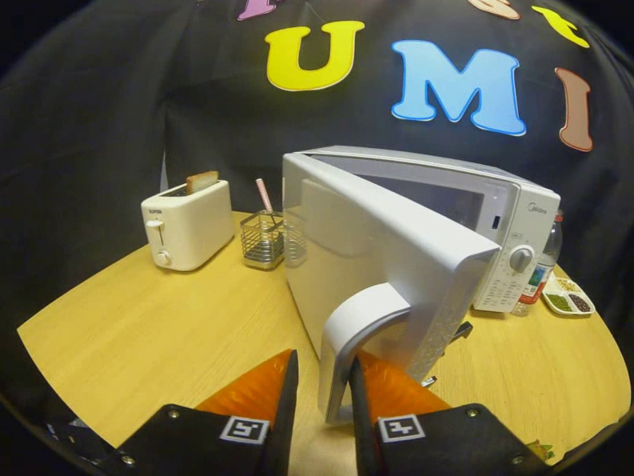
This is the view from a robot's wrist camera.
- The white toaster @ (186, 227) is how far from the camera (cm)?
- 45.5 cm
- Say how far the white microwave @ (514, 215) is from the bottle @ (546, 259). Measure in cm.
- 12.7 cm
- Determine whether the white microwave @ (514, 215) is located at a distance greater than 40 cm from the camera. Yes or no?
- no
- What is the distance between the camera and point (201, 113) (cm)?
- 74.5 cm
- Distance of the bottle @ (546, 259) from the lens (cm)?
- 29.4 cm
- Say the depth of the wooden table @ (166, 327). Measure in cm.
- 34.3 cm
